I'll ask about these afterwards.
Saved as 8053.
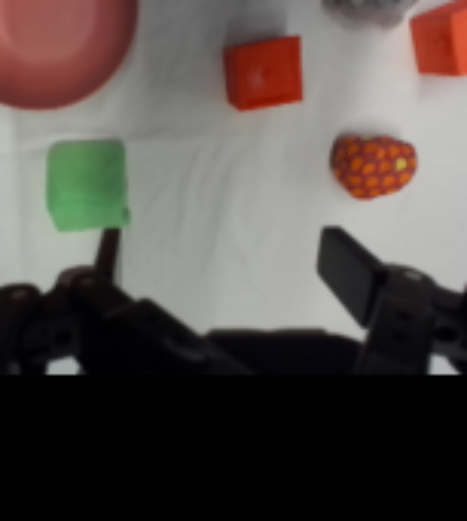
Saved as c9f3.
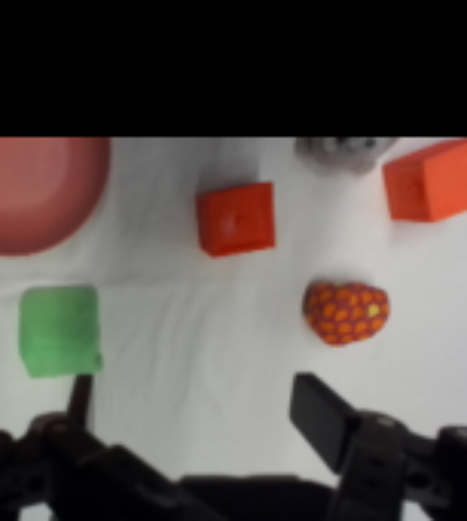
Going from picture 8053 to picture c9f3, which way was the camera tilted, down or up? up
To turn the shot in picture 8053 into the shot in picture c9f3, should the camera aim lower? no
